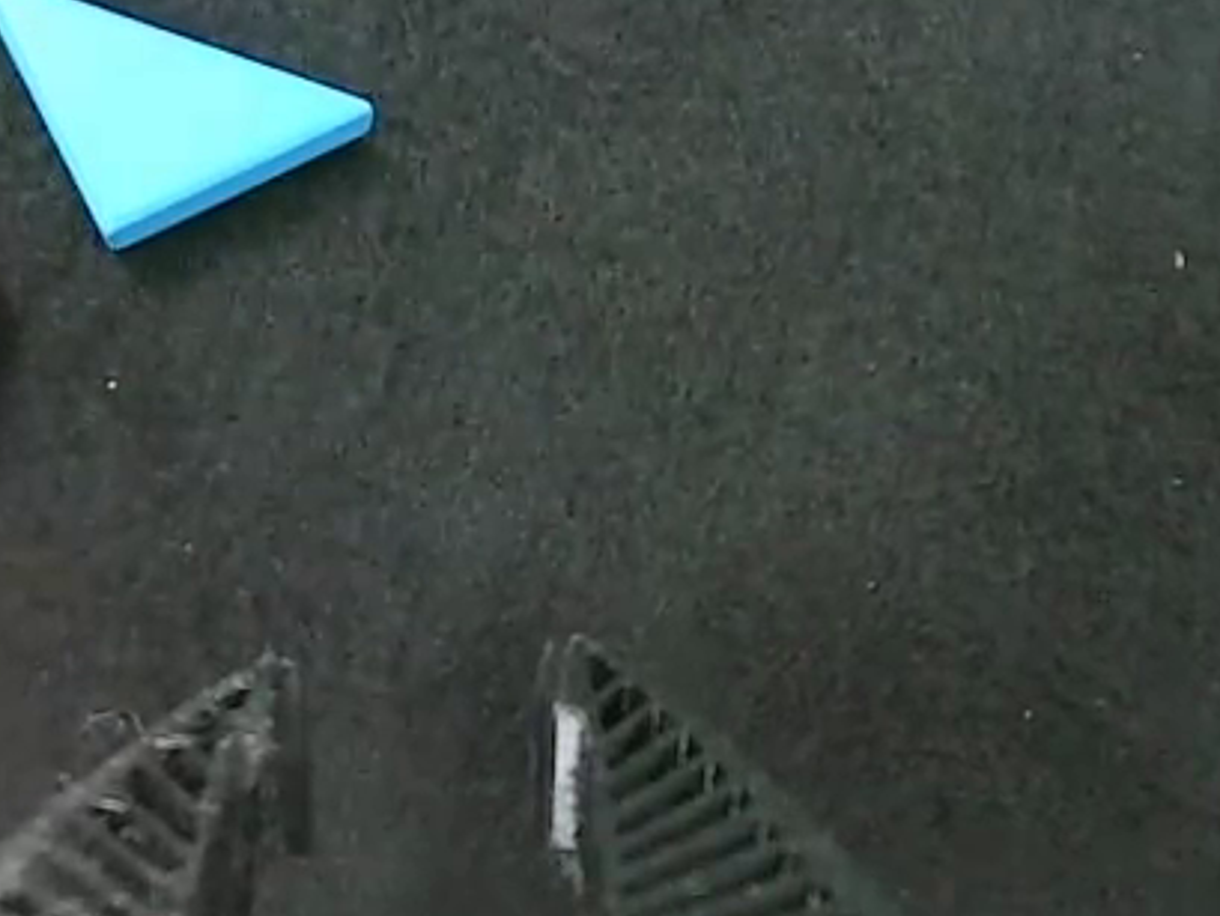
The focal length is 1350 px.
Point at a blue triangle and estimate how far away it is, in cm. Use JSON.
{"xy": [165, 117], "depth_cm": 15.4}
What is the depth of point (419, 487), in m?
0.160
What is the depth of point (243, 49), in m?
0.164
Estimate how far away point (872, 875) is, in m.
0.161
